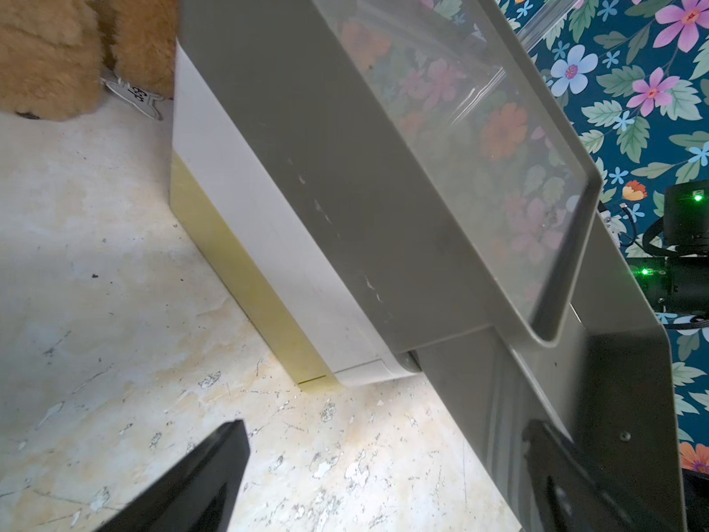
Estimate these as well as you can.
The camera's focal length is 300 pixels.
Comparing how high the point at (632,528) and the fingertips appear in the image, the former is lower.
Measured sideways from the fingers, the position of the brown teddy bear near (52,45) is 20.6 cm to the left.
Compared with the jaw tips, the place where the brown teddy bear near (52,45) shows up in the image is higher.
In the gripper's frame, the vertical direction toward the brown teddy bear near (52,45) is up.
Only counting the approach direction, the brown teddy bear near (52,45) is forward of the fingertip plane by 15.5 cm.
